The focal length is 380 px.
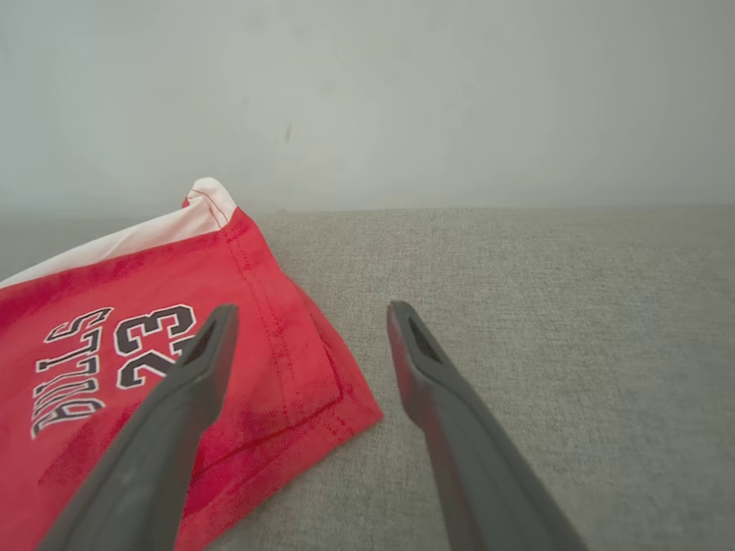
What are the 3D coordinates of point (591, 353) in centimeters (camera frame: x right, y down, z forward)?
(8.3, 2.9, 14.6)

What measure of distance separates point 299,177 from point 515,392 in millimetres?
315

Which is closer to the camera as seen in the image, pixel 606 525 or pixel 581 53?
pixel 606 525

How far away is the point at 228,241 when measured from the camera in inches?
7.38

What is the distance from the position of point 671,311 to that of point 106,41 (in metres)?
0.449

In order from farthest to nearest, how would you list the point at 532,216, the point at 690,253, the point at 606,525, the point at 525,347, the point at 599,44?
the point at 599,44, the point at 532,216, the point at 690,253, the point at 525,347, the point at 606,525

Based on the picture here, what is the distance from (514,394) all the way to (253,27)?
1.085 ft

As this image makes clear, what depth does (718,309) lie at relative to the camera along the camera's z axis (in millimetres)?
156

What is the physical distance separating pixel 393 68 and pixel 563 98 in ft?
0.446

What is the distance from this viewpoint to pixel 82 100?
1.171ft

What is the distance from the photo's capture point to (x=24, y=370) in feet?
0.432

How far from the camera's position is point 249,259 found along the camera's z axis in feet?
0.587

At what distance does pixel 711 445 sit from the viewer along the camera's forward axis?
11.6 cm

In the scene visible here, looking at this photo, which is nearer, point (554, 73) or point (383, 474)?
point (383, 474)

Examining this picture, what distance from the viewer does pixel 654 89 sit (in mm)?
309

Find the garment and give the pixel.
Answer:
(65, 398)

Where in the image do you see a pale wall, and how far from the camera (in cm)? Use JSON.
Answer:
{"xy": [370, 92], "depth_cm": 33.1}

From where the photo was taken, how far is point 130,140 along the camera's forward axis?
380mm

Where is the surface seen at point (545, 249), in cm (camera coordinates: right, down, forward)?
(8.8, -1.3, 19.8)
